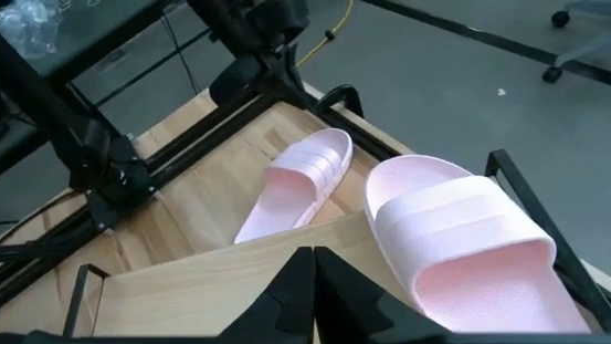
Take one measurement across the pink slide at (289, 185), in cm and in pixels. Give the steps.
True span: about 9.8 cm
Edges: (267, 169), (319, 208)
Span in the image = sqrt((319 - 267)^2 + (208 - 169)^2) = 65 px
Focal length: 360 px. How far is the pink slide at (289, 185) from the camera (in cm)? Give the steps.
Depth = focal length * true span / span in the image = 360 * 9.8 / 65 = 54.3 cm
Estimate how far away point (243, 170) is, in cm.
64.6
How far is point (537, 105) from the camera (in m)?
1.561
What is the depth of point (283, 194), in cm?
54.3
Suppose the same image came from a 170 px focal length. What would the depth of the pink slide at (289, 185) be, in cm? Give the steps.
Depth = focal length * true span / span in the image = 170 * 9.8 / 65 = 25.6 cm
